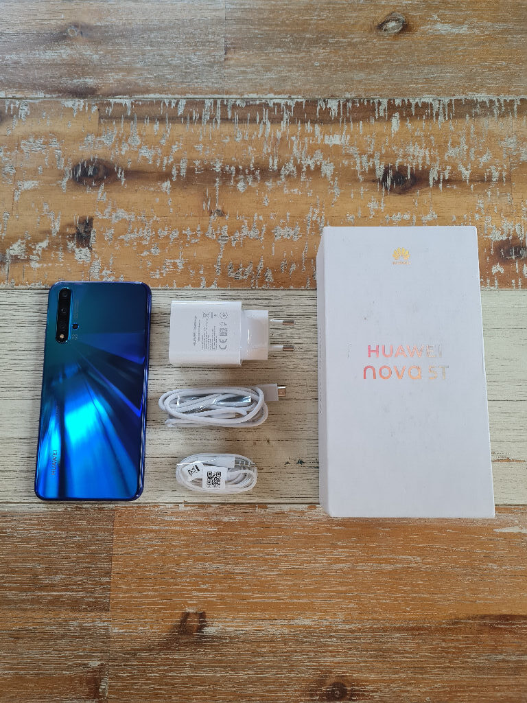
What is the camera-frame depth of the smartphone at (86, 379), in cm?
37.1
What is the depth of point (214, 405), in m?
0.356
